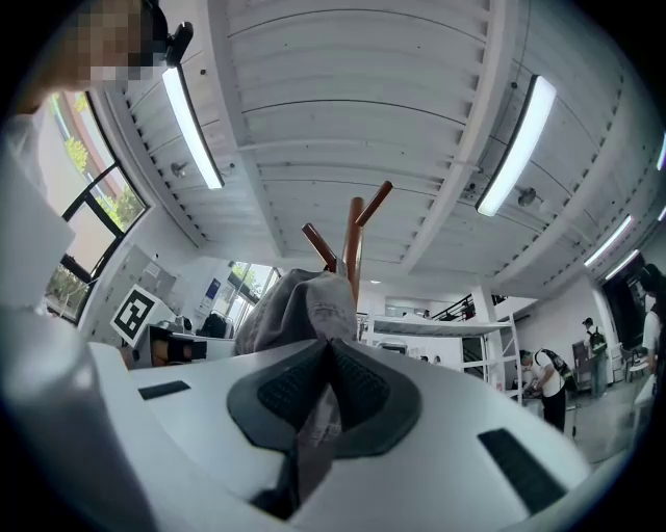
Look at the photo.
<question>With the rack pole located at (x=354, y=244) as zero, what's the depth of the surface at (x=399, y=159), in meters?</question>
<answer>0.91</answer>
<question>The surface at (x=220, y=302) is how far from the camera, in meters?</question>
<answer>3.94</answer>
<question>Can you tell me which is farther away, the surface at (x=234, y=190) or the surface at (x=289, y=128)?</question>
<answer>surface at (x=234, y=190)</answer>
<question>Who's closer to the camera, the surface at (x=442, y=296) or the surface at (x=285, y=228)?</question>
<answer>surface at (x=285, y=228)</answer>
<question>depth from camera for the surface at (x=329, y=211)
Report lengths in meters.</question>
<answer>1.82</answer>
